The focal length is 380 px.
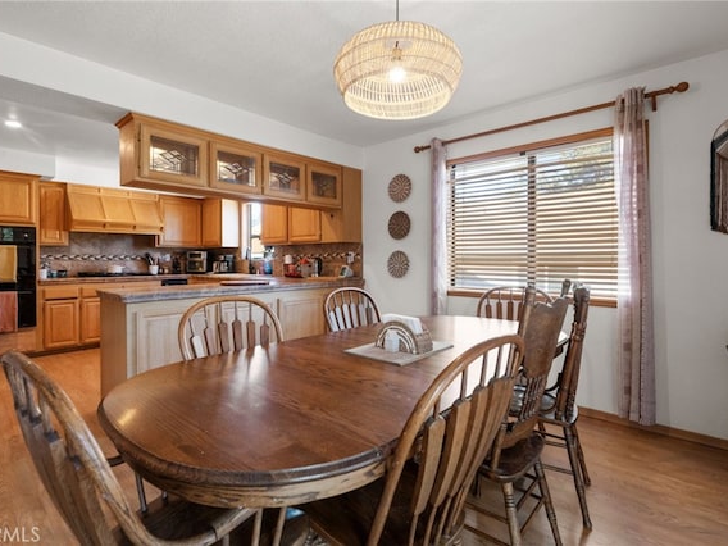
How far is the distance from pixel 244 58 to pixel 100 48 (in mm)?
827

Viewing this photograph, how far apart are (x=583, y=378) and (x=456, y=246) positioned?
4.85 feet

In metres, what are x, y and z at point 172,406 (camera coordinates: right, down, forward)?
(-0.53, 0.37, 1.03)

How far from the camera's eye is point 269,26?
208 centimetres

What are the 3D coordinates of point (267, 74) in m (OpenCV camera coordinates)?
(-0.67, -1.37, 2.63)

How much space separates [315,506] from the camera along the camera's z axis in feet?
3.51

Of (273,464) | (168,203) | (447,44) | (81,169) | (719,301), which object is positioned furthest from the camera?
(168,203)

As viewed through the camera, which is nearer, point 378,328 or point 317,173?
point 378,328

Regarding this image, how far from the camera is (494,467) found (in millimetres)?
1252

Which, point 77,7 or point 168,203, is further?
point 168,203

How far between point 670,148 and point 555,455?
2.11 metres

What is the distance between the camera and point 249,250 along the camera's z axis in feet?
19.7

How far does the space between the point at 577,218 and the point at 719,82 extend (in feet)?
3.57

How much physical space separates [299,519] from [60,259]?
592 cm

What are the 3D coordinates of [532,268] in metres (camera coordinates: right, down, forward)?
(1.37, -0.04, 3.17)

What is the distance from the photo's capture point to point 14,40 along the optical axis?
82.5 inches

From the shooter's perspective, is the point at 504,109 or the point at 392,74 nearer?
the point at 392,74

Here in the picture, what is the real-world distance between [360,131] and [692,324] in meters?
3.04

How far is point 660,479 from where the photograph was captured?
207 cm

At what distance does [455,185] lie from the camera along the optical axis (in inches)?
143

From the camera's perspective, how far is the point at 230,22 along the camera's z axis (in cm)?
204

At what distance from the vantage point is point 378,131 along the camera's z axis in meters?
3.81

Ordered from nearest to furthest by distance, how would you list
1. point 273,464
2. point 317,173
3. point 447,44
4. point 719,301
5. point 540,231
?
1. point 273,464
2. point 447,44
3. point 719,301
4. point 540,231
5. point 317,173
